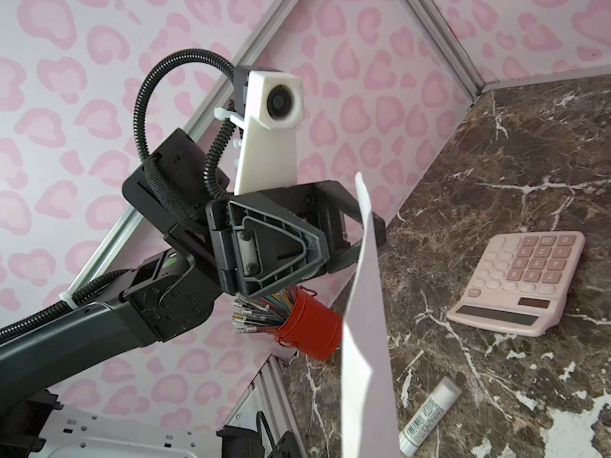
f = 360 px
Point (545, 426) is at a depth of 312 mm.
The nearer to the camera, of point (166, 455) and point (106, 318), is point (106, 318).
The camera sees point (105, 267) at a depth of 666 mm.
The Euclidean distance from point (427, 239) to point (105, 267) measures 567 mm.
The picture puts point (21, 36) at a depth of 599 mm.
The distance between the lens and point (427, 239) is 607 mm.
